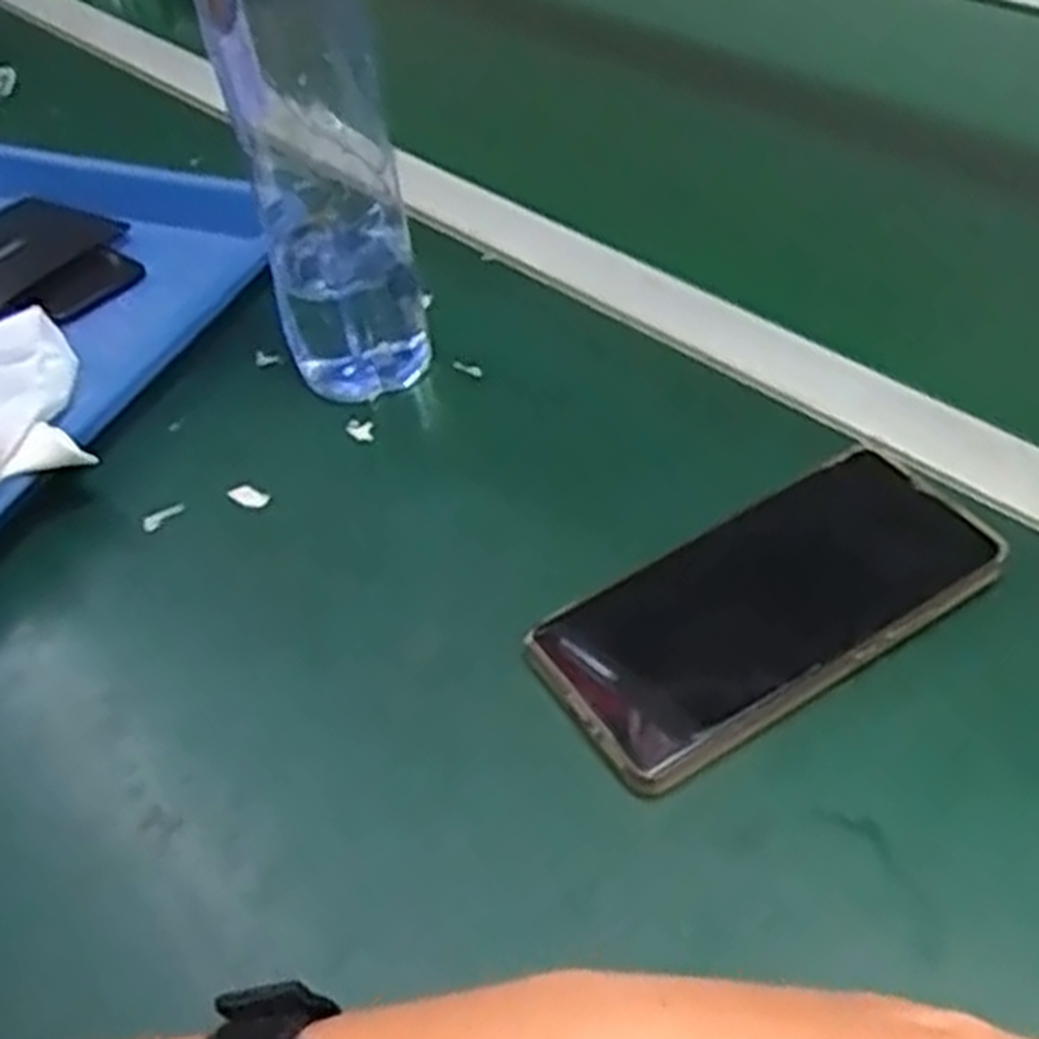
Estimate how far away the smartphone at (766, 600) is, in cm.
41.6
